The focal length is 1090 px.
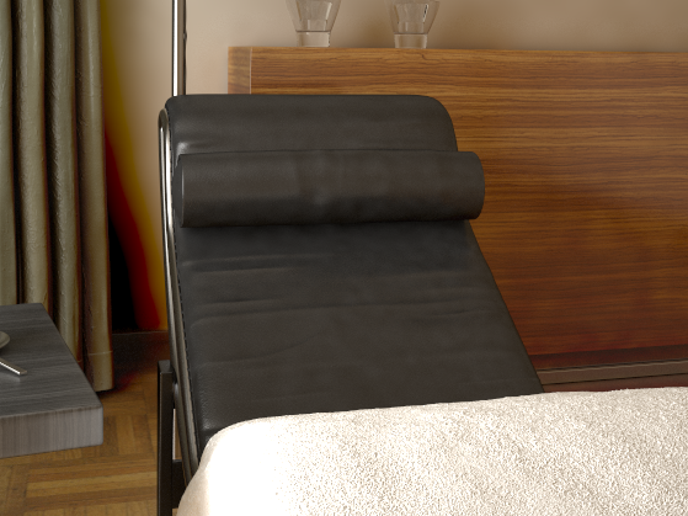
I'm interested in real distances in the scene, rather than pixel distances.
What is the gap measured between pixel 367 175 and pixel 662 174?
1295 millimetres

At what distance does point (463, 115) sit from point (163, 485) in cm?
127

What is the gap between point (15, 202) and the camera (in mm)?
2637

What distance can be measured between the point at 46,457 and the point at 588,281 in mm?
1433

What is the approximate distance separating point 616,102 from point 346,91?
2.46 feet

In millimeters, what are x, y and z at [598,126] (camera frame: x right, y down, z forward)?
(684, -350, 2874)

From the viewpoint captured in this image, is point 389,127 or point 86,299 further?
point 86,299

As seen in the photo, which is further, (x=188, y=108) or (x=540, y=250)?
(x=540, y=250)

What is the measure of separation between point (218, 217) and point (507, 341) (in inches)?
21.3

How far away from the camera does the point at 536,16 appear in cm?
324

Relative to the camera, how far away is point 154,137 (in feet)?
9.97

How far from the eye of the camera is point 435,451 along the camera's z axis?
1068mm

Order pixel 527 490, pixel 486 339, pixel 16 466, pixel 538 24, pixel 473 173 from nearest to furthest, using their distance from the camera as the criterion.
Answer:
pixel 527 490 → pixel 486 339 → pixel 473 173 → pixel 16 466 → pixel 538 24

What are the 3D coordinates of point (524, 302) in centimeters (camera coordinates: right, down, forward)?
(48, 12, 291)

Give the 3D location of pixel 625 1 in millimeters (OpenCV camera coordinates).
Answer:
(883, -795, 3298)

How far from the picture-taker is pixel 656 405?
1.19 m

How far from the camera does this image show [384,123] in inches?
83.9

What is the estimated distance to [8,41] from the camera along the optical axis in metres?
2.50

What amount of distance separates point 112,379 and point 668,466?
2.02 meters

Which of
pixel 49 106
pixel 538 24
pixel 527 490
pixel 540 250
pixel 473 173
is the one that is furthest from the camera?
pixel 538 24

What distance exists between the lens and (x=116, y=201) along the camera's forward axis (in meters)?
3.05

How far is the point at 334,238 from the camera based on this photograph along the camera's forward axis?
201cm

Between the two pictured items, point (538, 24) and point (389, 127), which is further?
point (538, 24)
